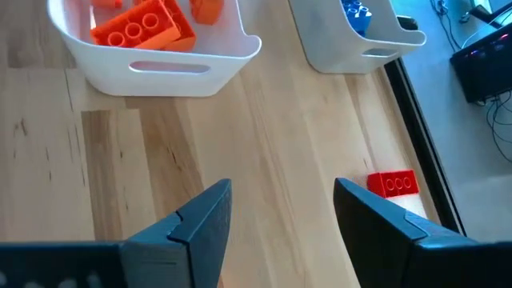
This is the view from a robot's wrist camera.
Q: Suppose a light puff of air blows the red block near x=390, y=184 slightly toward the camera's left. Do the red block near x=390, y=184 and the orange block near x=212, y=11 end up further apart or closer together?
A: closer together
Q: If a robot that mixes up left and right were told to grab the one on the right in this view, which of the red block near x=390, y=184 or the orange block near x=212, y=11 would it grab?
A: the orange block
